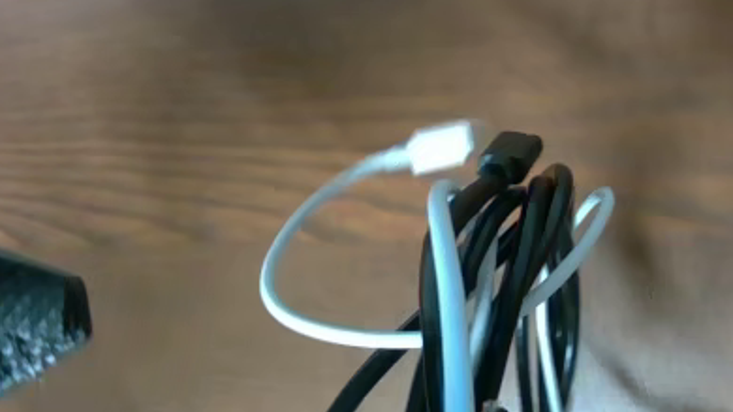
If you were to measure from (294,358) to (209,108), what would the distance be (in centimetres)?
15.3

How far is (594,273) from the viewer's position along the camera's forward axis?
0.821 ft

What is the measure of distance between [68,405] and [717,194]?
1.339 feet

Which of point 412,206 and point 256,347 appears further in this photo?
point 256,347

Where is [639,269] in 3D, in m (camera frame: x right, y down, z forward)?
(0.114, 0.026, 0.240)

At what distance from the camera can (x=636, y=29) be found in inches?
9.85

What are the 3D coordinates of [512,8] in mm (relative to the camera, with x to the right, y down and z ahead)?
(68, -90, 280)

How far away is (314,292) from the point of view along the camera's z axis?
32.5 cm

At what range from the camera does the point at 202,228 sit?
369 millimetres

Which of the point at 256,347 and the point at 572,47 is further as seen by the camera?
the point at 256,347

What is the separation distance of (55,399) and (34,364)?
324mm

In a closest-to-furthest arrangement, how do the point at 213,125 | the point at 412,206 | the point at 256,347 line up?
1. the point at 412,206
2. the point at 256,347
3. the point at 213,125

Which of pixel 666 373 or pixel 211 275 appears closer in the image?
pixel 666 373

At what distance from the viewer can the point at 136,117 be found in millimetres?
404

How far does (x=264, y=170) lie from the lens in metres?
0.348

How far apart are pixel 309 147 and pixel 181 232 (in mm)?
101

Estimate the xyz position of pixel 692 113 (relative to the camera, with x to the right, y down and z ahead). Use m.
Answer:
(0.133, -0.038, 0.235)

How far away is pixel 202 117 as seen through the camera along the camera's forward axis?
375 millimetres

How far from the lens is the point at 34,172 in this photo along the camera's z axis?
0.452m

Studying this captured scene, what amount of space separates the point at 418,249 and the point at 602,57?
4.75 inches

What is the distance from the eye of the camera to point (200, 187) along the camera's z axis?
14.65 inches

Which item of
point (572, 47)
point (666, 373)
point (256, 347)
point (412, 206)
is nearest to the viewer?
point (666, 373)

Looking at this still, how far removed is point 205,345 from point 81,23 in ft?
0.761
